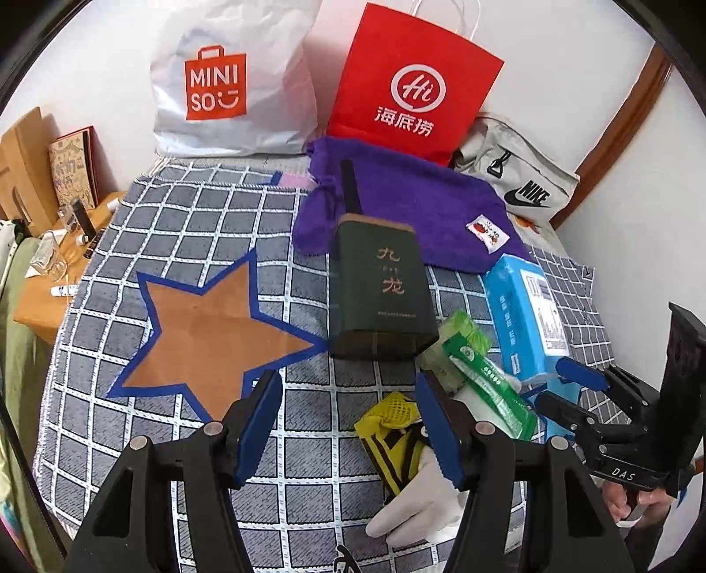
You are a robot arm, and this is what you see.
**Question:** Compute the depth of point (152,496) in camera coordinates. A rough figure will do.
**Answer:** Maybe 5 cm.

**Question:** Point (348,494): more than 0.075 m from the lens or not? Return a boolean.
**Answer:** True

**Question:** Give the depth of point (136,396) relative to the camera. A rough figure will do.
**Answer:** Its depth is about 16 cm.

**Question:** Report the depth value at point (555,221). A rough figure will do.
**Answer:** Estimated at 65 cm.

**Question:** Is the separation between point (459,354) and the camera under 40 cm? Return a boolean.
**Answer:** True

